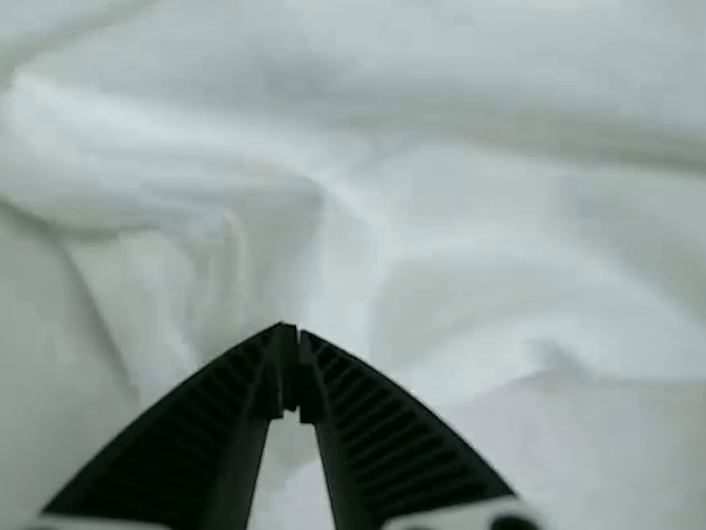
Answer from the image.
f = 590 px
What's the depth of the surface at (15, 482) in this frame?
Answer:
The surface at (15, 482) sits about 190 millimeters away.
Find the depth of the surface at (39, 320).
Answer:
The camera is 163 millimeters from the surface at (39, 320).
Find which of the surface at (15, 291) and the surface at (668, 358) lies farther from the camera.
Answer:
I'd go with the surface at (668, 358).
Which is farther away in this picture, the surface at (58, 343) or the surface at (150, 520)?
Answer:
It would be the surface at (58, 343).
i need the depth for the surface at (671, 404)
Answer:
Maybe 203 millimeters.
